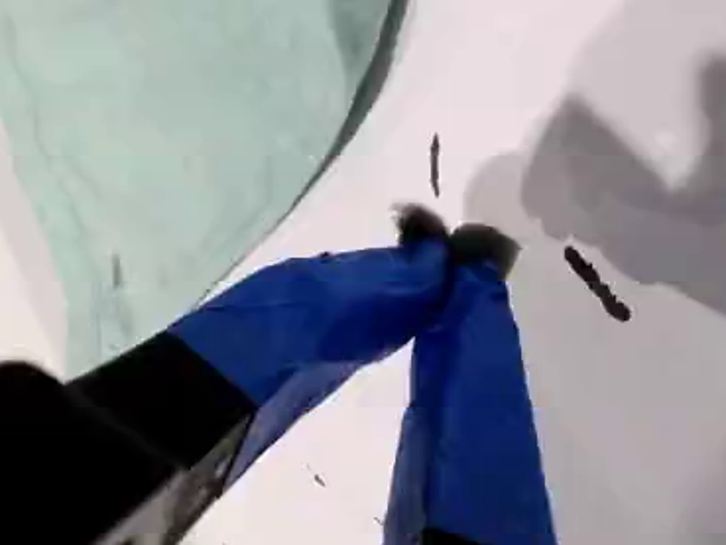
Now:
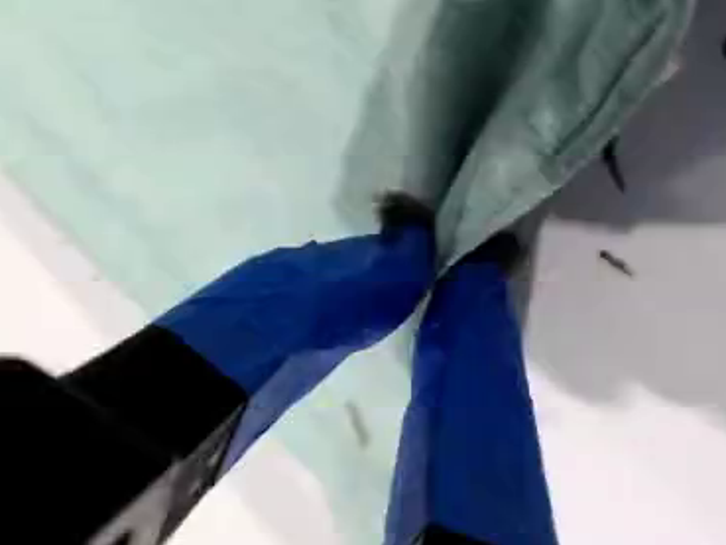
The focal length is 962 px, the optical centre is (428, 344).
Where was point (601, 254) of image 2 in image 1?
hidden
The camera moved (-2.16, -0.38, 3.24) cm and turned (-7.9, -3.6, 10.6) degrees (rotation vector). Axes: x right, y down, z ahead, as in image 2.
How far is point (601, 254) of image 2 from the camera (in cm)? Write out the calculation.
In image 1: hidden, so can't triangulate
Estimated depth ≈ 18.4 cm
